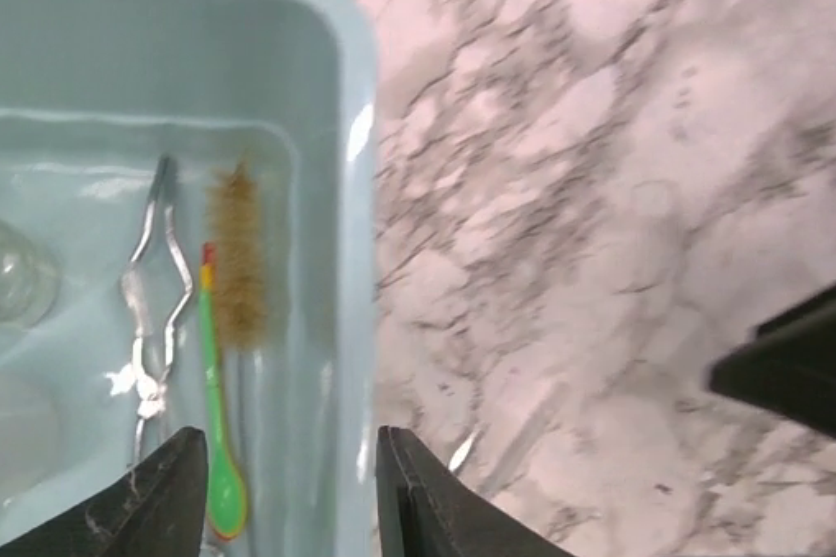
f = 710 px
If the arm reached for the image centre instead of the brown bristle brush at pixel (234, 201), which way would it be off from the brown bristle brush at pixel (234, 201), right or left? right
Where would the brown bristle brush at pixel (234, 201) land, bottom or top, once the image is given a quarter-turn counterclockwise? bottom
